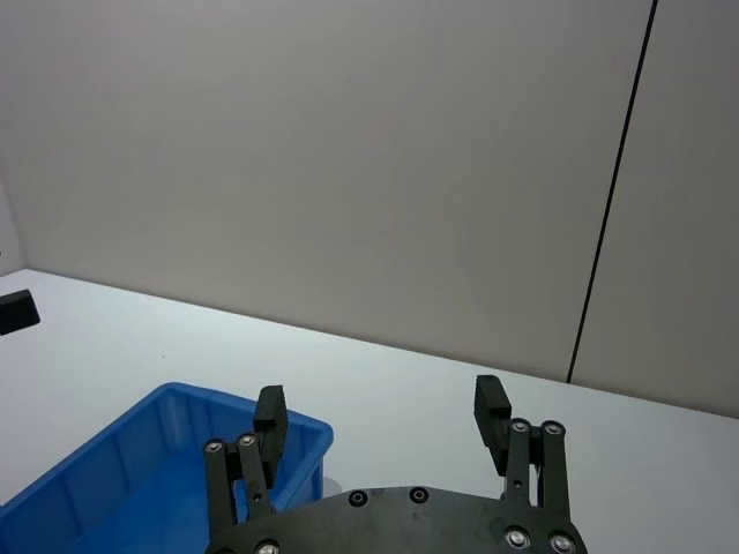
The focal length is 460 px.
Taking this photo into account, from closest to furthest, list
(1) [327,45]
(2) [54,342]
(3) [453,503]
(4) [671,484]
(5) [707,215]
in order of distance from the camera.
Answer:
(3) [453,503] < (4) [671,484] < (5) [707,215] < (1) [327,45] < (2) [54,342]

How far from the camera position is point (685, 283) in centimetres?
46.9

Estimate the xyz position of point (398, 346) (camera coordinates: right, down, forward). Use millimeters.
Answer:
(44, 96, 629)

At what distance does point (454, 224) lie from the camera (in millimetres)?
534

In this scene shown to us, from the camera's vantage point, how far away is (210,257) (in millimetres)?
682

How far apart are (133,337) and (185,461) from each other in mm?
268

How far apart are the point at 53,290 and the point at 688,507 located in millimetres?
893

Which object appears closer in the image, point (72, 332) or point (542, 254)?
point (542, 254)

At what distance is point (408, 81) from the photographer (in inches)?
19.48

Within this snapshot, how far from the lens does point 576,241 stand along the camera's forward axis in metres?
0.492

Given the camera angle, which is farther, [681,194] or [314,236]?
[314,236]

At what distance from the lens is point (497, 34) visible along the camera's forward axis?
0.447m

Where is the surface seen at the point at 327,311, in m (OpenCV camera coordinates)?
(-0.057, 0.048, 0.647)

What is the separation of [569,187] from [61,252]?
2.671 ft

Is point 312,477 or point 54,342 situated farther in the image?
point 54,342

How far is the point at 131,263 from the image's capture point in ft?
2.433

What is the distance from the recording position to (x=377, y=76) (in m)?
0.505

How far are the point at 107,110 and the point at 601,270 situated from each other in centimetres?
67.6

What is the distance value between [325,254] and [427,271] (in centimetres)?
14.1

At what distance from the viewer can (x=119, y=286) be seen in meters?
0.775

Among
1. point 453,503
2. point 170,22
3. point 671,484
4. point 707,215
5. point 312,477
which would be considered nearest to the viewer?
point 453,503

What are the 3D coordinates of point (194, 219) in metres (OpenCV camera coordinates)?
(-0.253, -0.085, 0.664)

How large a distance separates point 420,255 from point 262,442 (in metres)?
0.439
